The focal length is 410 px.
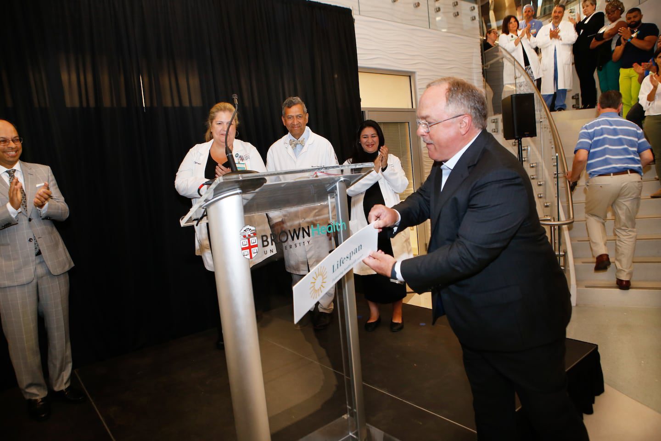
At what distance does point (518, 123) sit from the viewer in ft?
15.1

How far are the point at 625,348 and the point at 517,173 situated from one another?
8.69 ft

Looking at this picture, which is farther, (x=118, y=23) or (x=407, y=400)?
(x=118, y=23)

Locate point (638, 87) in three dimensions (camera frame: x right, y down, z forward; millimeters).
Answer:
(4347, -1880, 5734)

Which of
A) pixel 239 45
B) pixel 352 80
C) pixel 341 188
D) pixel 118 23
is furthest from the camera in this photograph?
pixel 352 80

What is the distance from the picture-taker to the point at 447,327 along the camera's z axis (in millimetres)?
3305

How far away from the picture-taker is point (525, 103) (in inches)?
180

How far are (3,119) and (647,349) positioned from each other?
16.4 ft

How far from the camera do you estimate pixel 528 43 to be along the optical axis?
6.65 m

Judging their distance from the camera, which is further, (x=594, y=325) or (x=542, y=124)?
(x=542, y=124)

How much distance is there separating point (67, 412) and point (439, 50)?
598 centimetres

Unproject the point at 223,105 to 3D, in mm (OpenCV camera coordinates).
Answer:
(-781, -841, 2975)

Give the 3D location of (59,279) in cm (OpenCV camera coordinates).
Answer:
(-174, 38, 261)

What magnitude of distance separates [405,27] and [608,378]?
4.67 metres

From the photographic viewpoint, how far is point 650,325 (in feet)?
11.5

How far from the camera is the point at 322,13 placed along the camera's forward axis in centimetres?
453

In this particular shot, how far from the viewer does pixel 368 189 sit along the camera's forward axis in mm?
3363

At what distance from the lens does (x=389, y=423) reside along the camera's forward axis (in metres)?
2.09

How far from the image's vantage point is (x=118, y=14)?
3.27 meters

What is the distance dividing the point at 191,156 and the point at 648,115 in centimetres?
532

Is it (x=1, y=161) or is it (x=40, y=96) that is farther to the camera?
(x=40, y=96)

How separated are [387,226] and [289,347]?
0.60m

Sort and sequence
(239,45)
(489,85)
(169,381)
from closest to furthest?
1. (169,381)
2. (239,45)
3. (489,85)
